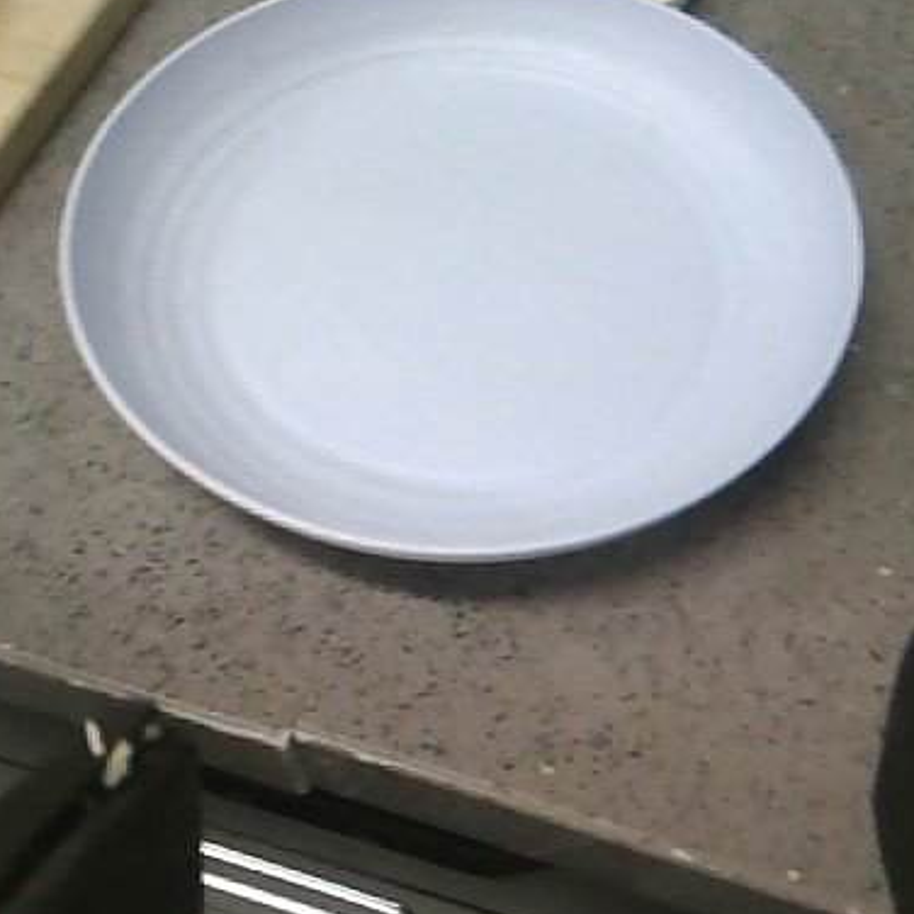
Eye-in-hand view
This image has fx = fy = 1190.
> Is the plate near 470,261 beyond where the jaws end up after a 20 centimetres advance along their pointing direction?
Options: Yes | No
Yes
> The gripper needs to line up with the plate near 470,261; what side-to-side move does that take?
1.7 centimetres to the left.
